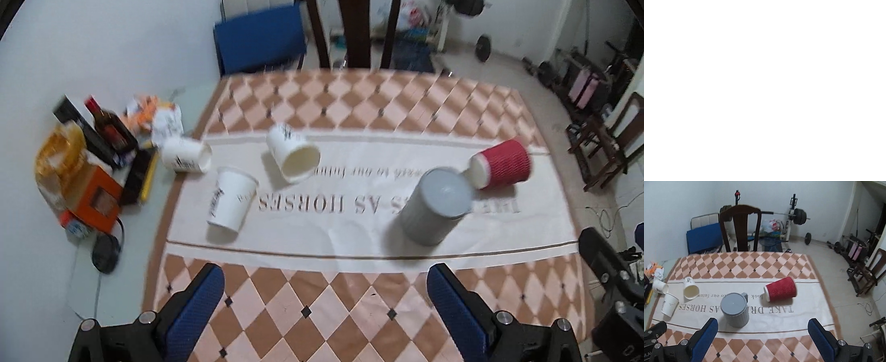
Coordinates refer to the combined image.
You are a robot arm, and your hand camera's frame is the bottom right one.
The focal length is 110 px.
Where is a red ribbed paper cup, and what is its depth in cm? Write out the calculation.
Pixel: (780, 289)
Edges: (765, 294), (795, 285)
Span in pixels = sqrt((795 - 765)**2 + (294 - 285)**2) = 31 px
Physical span ~ 11.5 cm
Depth = focal length * physical span / span in pixels = 110 * 11.5 / 31 = 40.8 cm
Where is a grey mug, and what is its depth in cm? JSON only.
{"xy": [735, 309], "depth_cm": 29.2}
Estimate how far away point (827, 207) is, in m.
1.63
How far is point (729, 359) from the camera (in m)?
0.28
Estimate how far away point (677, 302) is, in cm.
37.4
